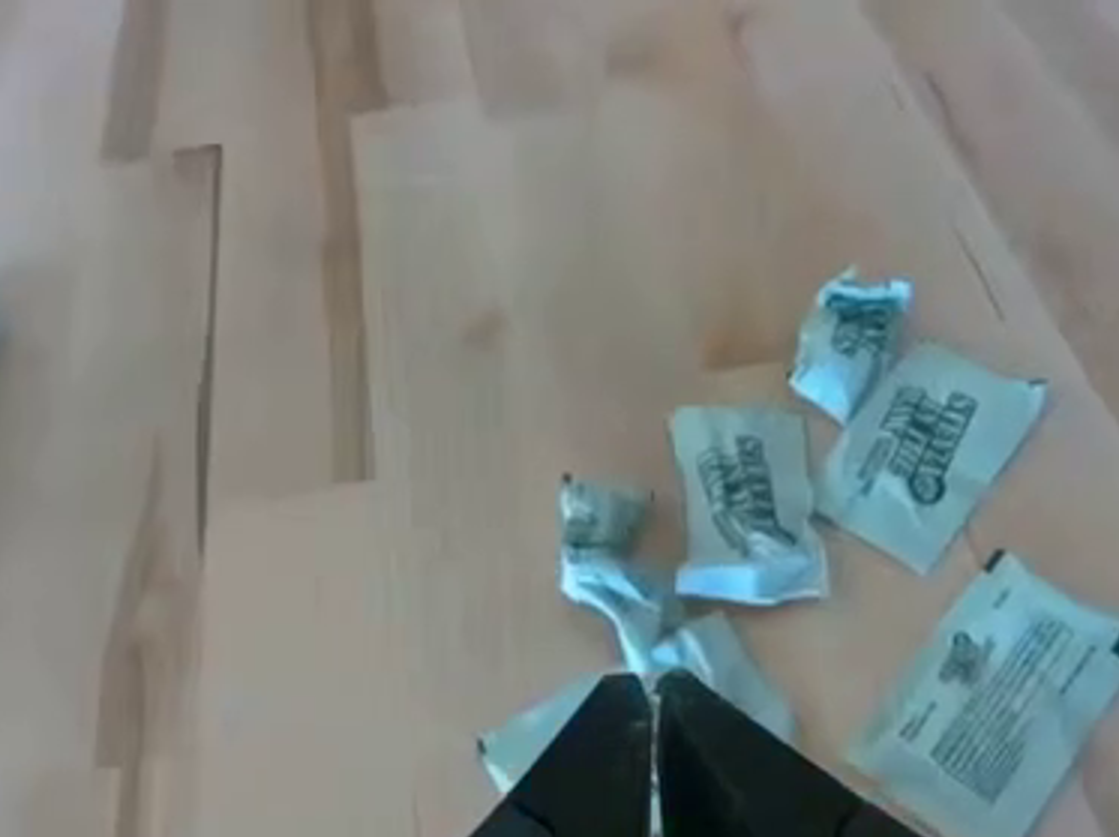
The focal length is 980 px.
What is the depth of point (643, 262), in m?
0.27
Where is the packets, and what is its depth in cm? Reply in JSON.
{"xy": [856, 478], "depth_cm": 22.5}
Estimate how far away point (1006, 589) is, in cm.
20.5
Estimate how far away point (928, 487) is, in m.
0.22
